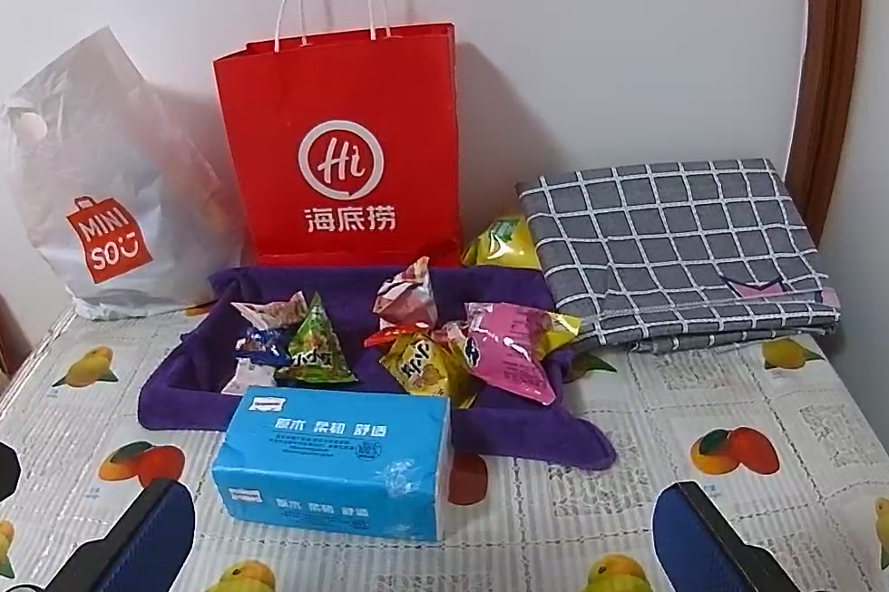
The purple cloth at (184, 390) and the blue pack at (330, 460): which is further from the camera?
purple cloth
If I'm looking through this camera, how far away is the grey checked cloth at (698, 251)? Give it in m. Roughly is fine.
0.56
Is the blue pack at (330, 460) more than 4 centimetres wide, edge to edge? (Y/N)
Y.
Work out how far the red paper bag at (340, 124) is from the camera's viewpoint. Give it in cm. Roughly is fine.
50
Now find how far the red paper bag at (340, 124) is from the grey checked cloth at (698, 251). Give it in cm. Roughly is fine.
40
